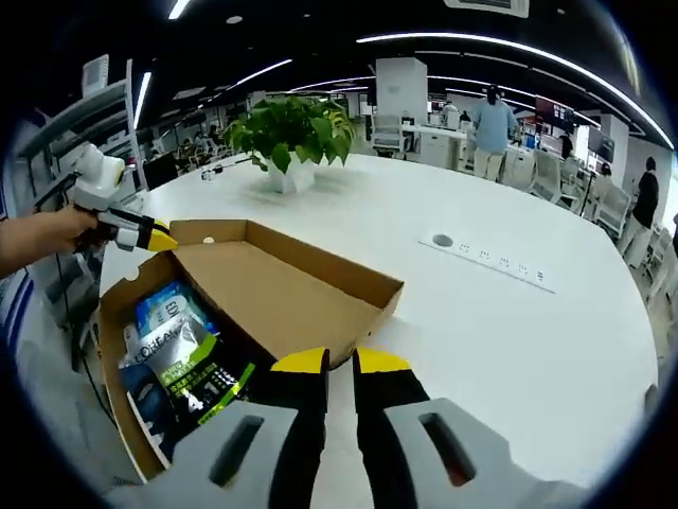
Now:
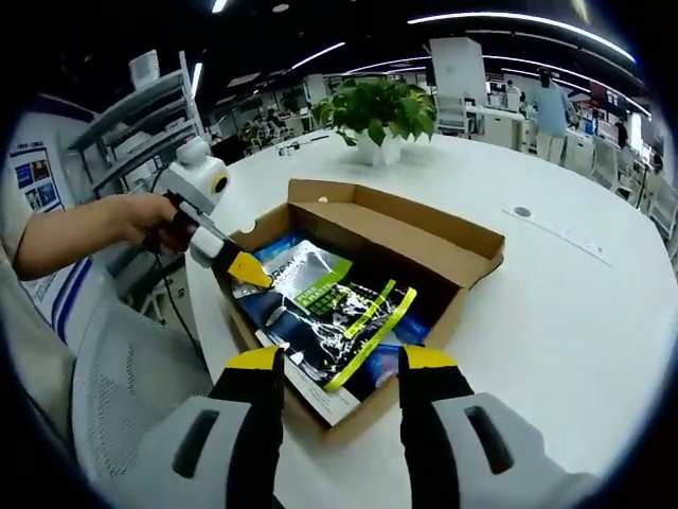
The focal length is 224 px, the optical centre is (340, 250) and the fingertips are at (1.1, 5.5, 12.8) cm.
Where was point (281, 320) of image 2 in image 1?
[148, 397]
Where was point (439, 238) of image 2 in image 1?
[326, 284]
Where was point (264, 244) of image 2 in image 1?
[149, 292]
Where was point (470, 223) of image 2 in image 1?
[365, 268]
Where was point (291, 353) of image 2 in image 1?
[154, 433]
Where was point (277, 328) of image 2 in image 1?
[145, 405]
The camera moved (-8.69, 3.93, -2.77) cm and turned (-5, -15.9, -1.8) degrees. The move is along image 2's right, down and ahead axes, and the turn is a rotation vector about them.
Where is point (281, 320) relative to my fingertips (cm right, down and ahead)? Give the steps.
Match in image 1: (148, 397)
Lens distortion: too large to triangulate
Depth by eye ≈ 19.5 cm
Right of the camera ≈ -5.5 cm
Down from the camera ≈ 6.5 cm
Offset = (right, down, depth) - fingertips = (-5.5, 6.5, 19.5) - (1.1, 5.5, 12.8) = (-6.6, 1.0, 6.7) cm
If I closed now, would that point be between the fingertips? no
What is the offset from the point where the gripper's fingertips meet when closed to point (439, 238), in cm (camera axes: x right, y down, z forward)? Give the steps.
Match in image 1: (326, 284)
Lens distortion: too large to triangulate
Depth by eye ≈ 31.5 cm
Right of the camera ≈ 15.0 cm
Down from the camera ≈ -1.9 cm
Offset = (right, down, depth) - fingertips = (15.0, -1.9, 31.5) - (1.1, 5.5, 12.8) = (13.9, -7.4, 18.7) cm
If I closed now, would that point be between the fingertips? no
